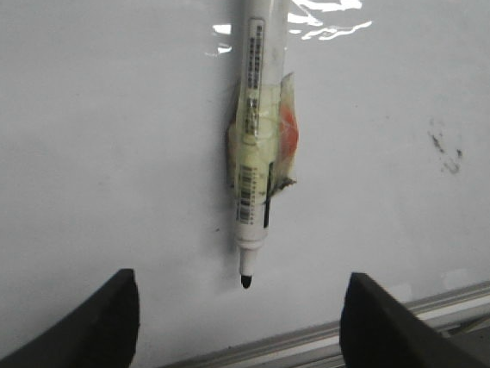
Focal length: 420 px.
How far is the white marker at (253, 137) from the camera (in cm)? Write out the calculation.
Physical size ≈ 1.6 cm
Edges: (236, 136), (278, 140)
Size in the image = √((278 - 236)² + (140 - 136)²) = 42 px
Depth = focal length · physical size / size in the image = 420 · 1.6 / 42 = 16.0 cm
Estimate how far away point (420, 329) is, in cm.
8.5
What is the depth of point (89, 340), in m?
0.08
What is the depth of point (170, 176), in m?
0.18
